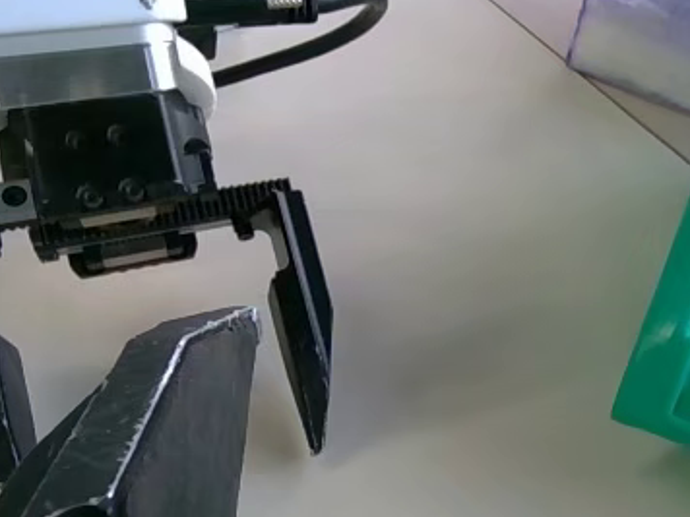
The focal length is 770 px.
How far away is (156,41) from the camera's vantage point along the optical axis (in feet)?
0.605

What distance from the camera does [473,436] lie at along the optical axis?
0.220 metres

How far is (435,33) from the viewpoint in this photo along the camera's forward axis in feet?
1.398

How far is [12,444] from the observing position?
0.199m

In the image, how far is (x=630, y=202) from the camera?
30.8 cm

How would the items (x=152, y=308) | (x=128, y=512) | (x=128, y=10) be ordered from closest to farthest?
(x=128, y=512)
(x=128, y=10)
(x=152, y=308)

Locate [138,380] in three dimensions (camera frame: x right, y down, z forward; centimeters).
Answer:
(-1.9, 1.2, 7.5)

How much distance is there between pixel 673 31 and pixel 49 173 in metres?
0.273

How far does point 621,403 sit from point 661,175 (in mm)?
166

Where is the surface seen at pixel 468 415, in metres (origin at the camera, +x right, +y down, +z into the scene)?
(0.038, 0.047, 0.226)

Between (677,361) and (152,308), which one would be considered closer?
(677,361)

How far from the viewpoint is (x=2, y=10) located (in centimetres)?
17.2

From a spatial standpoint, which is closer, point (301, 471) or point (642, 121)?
point (301, 471)

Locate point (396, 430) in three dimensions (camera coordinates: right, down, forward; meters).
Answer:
(0.016, 0.051, 0.223)

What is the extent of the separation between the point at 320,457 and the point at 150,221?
0.080 m

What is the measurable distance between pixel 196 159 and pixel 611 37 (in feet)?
0.788

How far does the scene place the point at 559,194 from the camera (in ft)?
1.030

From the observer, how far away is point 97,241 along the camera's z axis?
203 millimetres

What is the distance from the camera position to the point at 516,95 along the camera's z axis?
1.229 feet

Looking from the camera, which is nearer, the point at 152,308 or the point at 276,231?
the point at 276,231

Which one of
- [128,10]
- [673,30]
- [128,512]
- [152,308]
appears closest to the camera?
[128,512]

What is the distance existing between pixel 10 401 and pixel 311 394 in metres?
0.076

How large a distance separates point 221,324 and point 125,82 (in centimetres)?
11.1
